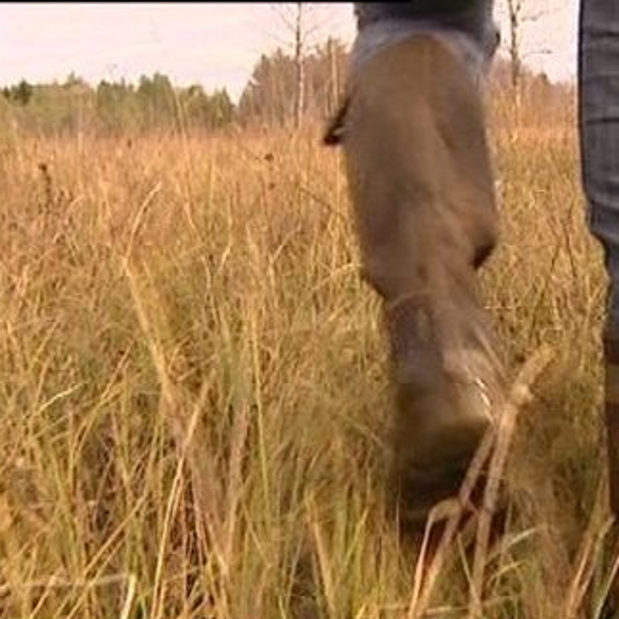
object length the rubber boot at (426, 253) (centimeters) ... 39
